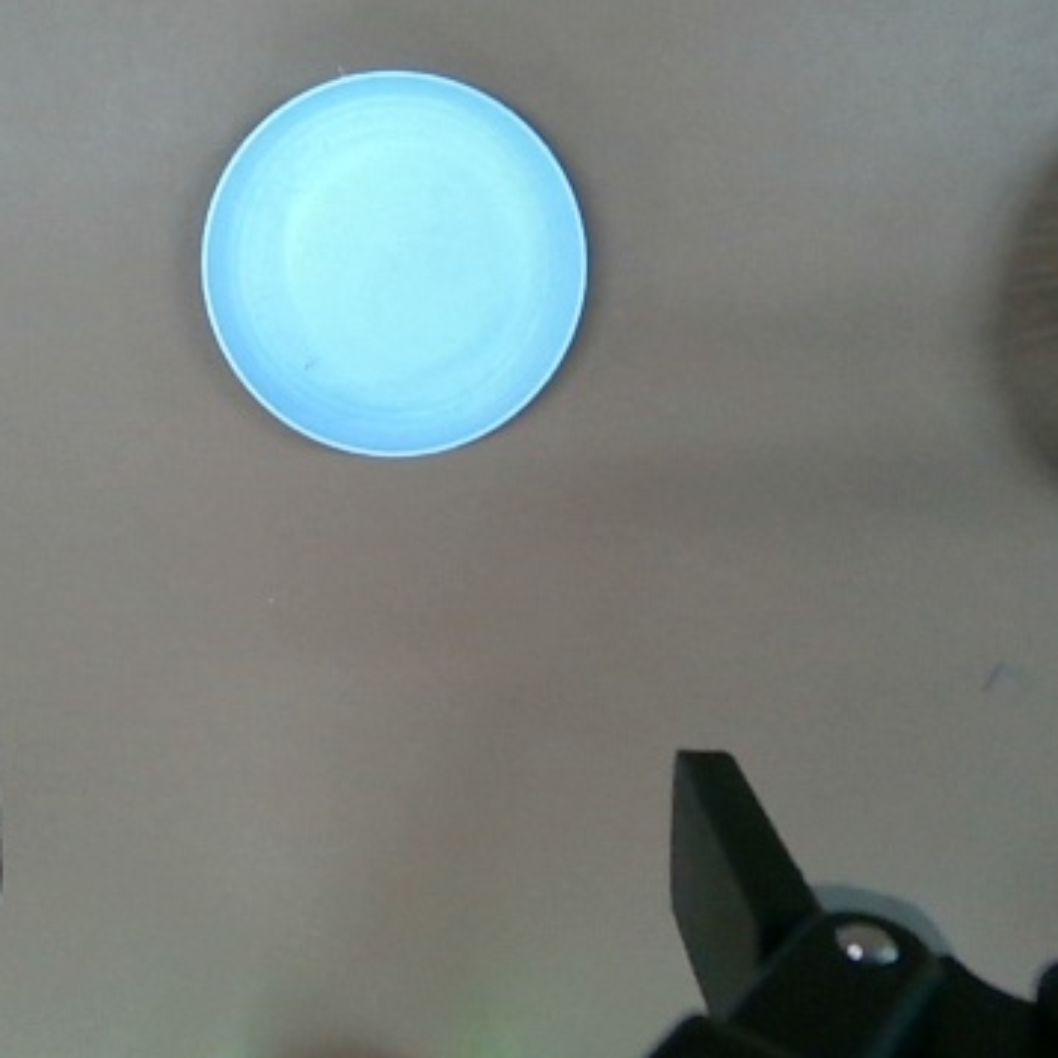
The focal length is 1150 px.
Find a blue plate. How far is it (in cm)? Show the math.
Location: (392, 259)
Opposite edges: (203, 263), (585, 263)
Apparent span = 585 - 203 = 382 px
Real span ≈ 19.8 cm
Depth = focal length × real span / apparent span = 1150 × 19.8 / 382 = 59.6 cm
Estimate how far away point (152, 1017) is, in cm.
70.2
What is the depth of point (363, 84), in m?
0.582
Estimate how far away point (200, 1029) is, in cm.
70.3
